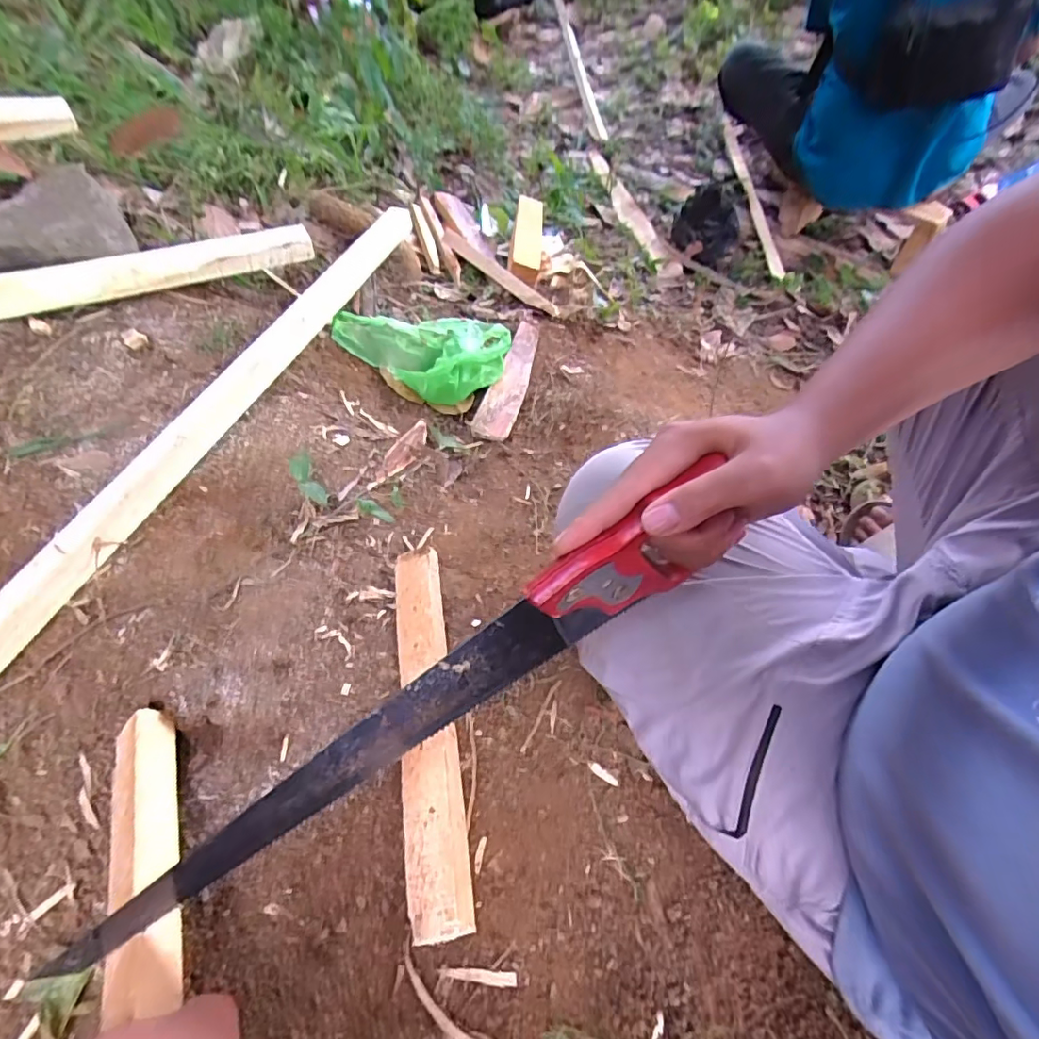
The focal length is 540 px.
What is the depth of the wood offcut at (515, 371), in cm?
88.7
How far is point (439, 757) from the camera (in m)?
0.440
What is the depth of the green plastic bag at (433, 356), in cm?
80.9
